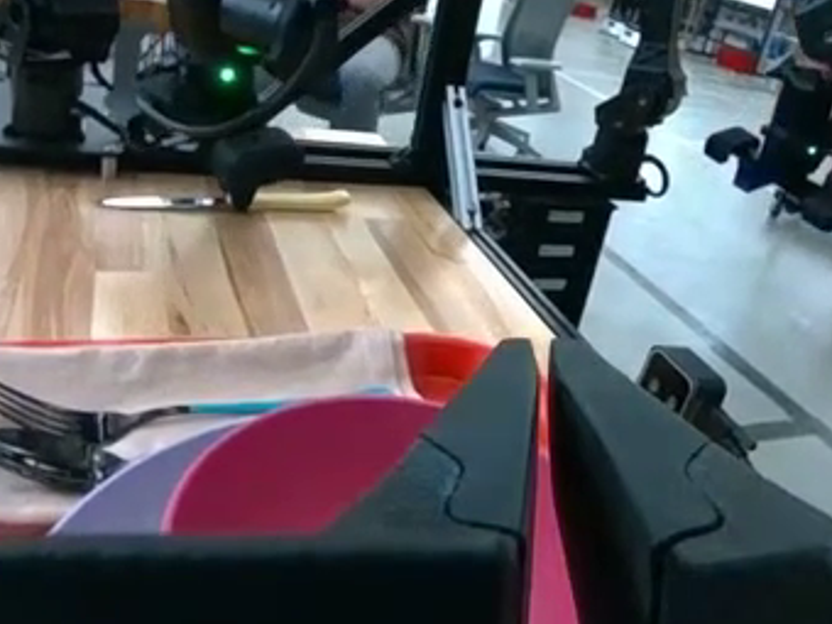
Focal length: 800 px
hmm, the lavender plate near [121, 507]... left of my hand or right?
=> With respect to the fingers, the lavender plate is located on the left.
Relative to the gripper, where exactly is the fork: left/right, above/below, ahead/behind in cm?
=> The TCP reaches the fork after a tool-frame translation of 20.0 centimeters to the left, 16.6 centimeters down and 24.1 centimeters forward.
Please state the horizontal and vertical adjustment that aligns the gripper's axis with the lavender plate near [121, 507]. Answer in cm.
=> To line the gripper up with the lavender plate near [121, 507] in its own frame, it should move 15.5 centimeters to the left and 15.4 centimeters down.
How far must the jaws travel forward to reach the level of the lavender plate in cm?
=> The approach-axis offset between the TCP and the lavender plate is 16.7 centimeters.
